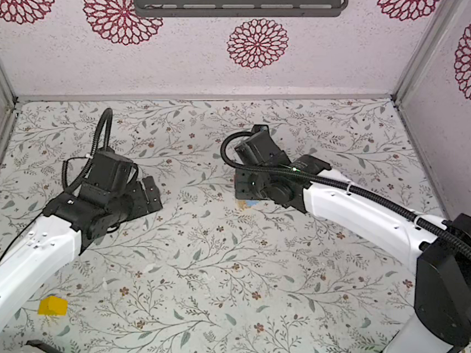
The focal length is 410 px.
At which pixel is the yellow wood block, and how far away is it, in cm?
(52, 305), 84.6 cm
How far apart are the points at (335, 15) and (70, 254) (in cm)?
78.1
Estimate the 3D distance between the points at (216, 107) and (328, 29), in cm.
37.5
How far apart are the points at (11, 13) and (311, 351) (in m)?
1.042
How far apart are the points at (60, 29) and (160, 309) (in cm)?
74.6
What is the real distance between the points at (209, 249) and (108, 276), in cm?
22.9
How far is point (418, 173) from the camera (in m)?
1.079
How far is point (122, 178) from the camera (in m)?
0.667
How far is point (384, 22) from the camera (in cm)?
109.4
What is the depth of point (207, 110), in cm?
121.7
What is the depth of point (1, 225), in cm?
97.9
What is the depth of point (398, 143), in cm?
113.6
